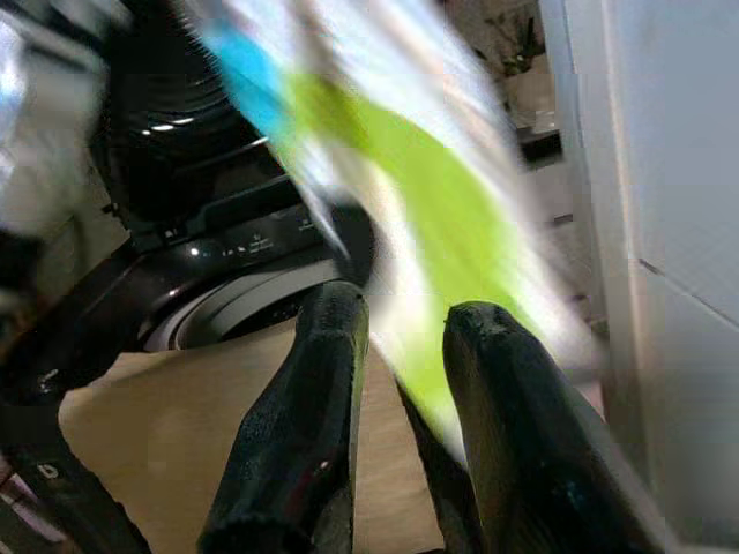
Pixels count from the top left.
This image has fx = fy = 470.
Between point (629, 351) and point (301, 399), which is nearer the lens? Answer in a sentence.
Point (301, 399) is closest.
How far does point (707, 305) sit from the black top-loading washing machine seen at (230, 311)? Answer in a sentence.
The distance is about 29.5 inches.
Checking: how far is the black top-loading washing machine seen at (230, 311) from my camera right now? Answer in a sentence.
The camera is 34.0 inches from the black top-loading washing machine seen at (230, 311).
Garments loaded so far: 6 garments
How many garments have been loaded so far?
6 garments
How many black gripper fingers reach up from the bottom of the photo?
Two black gripper fingers reach up from the bottom.
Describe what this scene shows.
A dark top-loading washing machine stands with its lid open, seen at a tilt. A blurry white cloth with bright green and blue patches is in front of the camera, near two black gripper fingers. A pale wall or panel runs along the right side.
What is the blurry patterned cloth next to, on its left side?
It is next to the open washing machine.
